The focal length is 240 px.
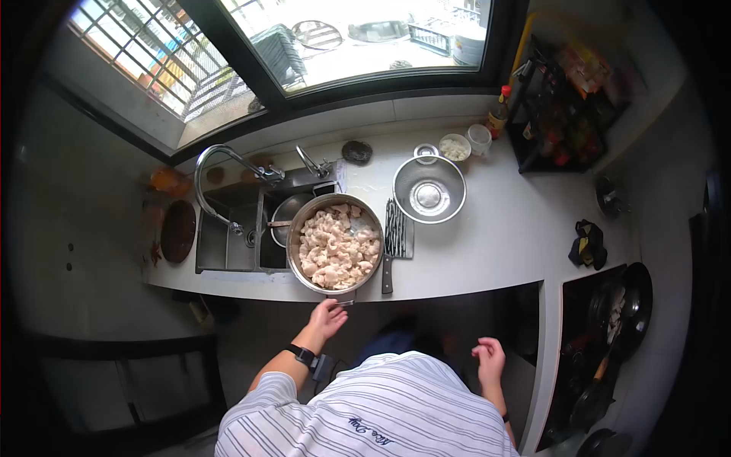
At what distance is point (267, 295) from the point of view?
805mm

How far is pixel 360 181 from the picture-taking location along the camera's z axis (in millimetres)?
806

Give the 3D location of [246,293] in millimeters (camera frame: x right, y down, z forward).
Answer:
(-465, 275, 819)

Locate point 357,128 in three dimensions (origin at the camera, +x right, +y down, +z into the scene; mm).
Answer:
(-25, -354, 813)

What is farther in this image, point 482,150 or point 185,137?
point 185,137

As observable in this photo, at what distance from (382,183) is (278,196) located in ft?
1.38

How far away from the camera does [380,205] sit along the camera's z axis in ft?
2.51

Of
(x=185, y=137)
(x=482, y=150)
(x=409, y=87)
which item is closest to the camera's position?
(x=409, y=87)

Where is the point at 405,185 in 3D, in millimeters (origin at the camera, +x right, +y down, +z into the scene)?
(134, -125, 754)

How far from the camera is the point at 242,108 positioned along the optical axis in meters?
0.81

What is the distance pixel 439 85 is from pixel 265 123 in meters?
0.59

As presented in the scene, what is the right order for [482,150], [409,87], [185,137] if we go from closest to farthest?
[409,87] → [482,150] → [185,137]

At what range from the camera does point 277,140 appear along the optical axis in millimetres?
810

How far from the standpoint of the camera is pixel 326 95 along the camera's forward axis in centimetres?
65.6

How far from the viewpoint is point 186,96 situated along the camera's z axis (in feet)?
3.20

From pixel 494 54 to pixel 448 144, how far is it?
1.141 ft

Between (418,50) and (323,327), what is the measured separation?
3.365 ft

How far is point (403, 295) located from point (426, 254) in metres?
0.14

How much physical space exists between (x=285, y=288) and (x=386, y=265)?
0.38 meters

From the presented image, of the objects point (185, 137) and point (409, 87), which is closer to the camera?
point (409, 87)

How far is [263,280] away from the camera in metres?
0.79

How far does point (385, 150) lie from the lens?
0.82m
